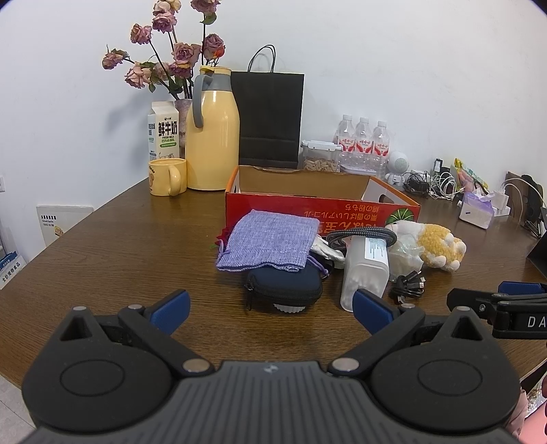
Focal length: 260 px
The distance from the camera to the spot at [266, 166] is 74 centimetres.
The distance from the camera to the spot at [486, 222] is 52 centimetres.
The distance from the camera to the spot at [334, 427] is 4 centimetres.
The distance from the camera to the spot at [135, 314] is 8 centimetres.
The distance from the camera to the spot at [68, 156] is 80 centimetres.
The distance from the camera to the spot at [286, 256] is 24 centimetres.
